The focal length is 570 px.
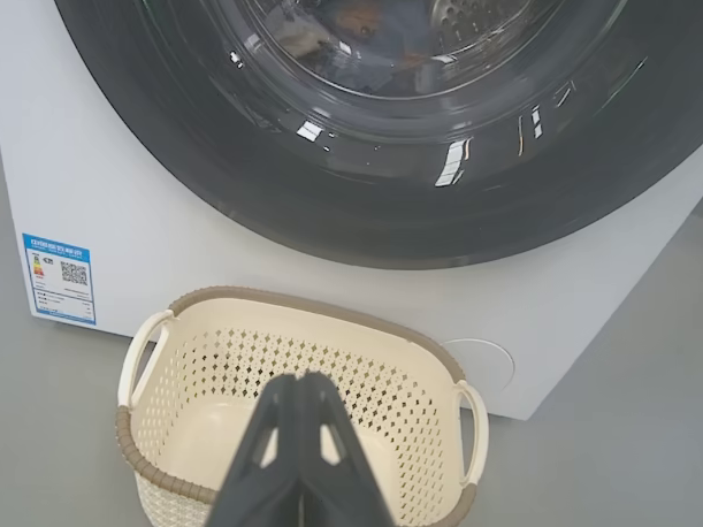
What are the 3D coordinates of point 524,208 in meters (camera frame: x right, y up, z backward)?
(0.127, 0.039, -0.424)

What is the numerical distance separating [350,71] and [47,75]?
23.1cm

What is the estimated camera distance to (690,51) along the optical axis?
0.359 m

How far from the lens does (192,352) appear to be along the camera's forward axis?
0.535 meters

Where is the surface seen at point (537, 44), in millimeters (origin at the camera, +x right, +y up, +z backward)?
(133, 157, -417)

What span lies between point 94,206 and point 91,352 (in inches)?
7.52

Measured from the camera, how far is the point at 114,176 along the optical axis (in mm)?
469

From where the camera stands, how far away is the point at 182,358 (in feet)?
1.722

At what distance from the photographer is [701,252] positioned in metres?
1.167

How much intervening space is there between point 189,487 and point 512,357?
0.356m

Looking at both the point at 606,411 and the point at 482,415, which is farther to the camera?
the point at 606,411

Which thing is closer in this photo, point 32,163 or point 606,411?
point 32,163

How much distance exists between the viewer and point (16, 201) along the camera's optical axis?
0.492m

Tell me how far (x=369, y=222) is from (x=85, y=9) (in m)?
0.243

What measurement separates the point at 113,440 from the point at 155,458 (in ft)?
0.187

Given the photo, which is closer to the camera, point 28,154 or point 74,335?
point 28,154

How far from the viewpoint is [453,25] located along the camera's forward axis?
43.1cm

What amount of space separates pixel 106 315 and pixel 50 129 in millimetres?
213

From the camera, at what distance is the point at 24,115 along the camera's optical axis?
437 mm

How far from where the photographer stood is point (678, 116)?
0.377 m

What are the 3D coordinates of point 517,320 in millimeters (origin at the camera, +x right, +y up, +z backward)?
(161, -57, -556)
